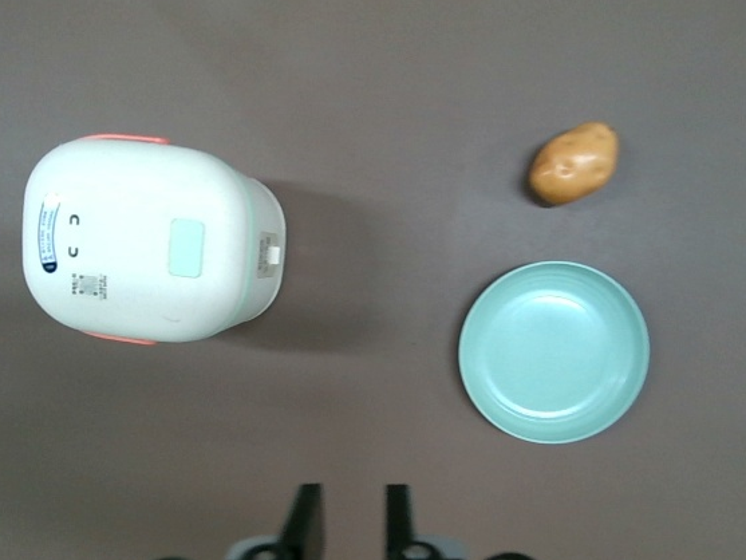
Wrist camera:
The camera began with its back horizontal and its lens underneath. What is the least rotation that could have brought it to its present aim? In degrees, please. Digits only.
6
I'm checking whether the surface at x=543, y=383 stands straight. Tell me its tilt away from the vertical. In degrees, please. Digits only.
89
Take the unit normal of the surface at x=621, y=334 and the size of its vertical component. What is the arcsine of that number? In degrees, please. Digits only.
69
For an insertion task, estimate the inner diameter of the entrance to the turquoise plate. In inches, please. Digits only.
7.3
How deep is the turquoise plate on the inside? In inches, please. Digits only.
0.6
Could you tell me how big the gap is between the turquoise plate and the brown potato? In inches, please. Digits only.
2.4
